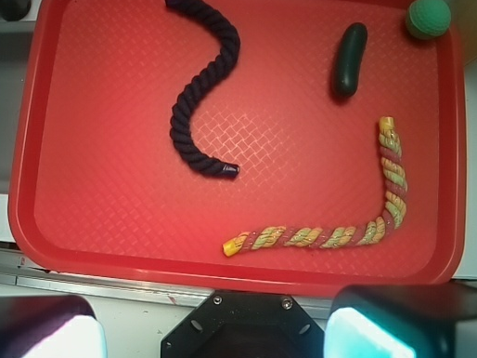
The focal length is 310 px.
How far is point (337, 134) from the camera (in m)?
0.278
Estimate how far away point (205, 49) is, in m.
0.287
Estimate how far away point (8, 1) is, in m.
0.285
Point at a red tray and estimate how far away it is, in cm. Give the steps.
Location: (91, 210)
Opposite edges: (18, 136), (464, 136)
Size in the image = 464 - 18 = 446 px
Real size ≈ 41.0 cm
Depth = focal length × real size / size in the image = 310 × 41.0 / 446 = 28.5 cm
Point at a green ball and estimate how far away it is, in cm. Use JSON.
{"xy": [429, 16], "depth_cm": 25.7}
